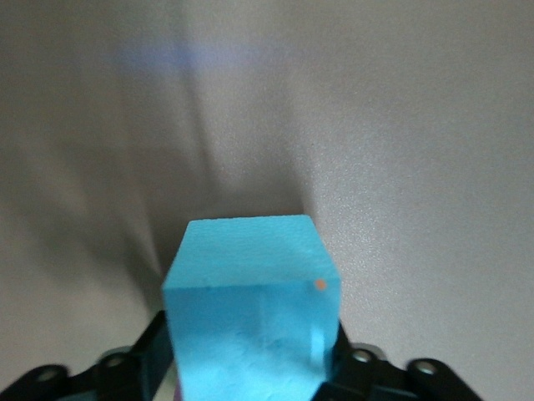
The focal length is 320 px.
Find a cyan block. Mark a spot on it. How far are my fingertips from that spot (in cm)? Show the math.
Where the fingertips would meet: pixel (247, 319), depth ≈ 16.4 cm
Cyan block: pixel (253, 284), depth ≈ 11.2 cm
Forward = object depth - fingertip depth = 11.2 - 16.4 = -5.2 cm
Right of the fingertips ≈ 0.5 cm
Down from the fingertips ≈ -3.1 cm
Straight-line distance = sqrt(forward^2 + right^2 + down^2) = sqrt((-5.2)^2 + 0.5^2 + (-3.1)^2) = 6.1 cm
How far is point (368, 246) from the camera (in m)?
0.174
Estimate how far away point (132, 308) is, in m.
0.175
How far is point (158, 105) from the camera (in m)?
0.146
